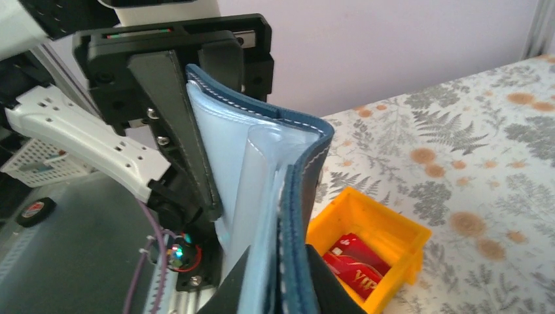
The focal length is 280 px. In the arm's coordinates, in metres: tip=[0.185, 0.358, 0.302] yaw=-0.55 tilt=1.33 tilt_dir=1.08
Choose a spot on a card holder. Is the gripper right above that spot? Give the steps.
Card holder: at (266, 140)
Spot straight below the gripper: below the picture
Gap right in the picture ≈ 0.002 m
Gap up in the picture ≈ 0.026 m
Picture right, in the arm's axes = (cos(yaw), sin(yaw)) = (cos(-0.55), sin(-0.55)) = (0.853, -0.523)
Picture up, in the arm's axes = (-sin(yaw), cos(yaw)) = (0.523, 0.853)
Move = gap right × picture right + gap up × picture up = 0.002 × (0.853, -0.523) + 0.026 × (0.523, 0.853) = (0.015, 0.021) m
New position = tip + move = (0.185, 0.358) + (0.015, 0.021) = (0.200, 0.379) m
Length of the move = √(0.015² + 0.021²) = 0.026 m
Lined up (within 0.02 m)? 0.026 ≥ 0.02, so no
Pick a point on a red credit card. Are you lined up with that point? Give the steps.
Red credit card: at (355, 263)
Spot straight below the gripper: below the picture
Gap right in the picture ≈ 0.028 m
Gap up in the picture ≈ 0.145 m
Picture right, in the arm's axes = (cos(yaw), sin(yaw)) = (cos(-0.55), sin(-0.55)) = (0.853, -0.523)
Picture up, in the arm's axes = (-sin(yaw), cos(yaw)) = (0.523, 0.853)
Move = gap right × picture right + gap up × picture up = 0.028 × (0.853, -0.523) + 0.145 × (0.523, 0.853) = (0.100, 0.109) m
New position = tip + move = (0.185, 0.358) + (0.100, 0.109) = (0.285, 0.467) m
Length of the move = √(0.100² + 0.109²) = 0.148 m
Lined up (within 0.02 m)? 0.148 ≥ 0.02, so no
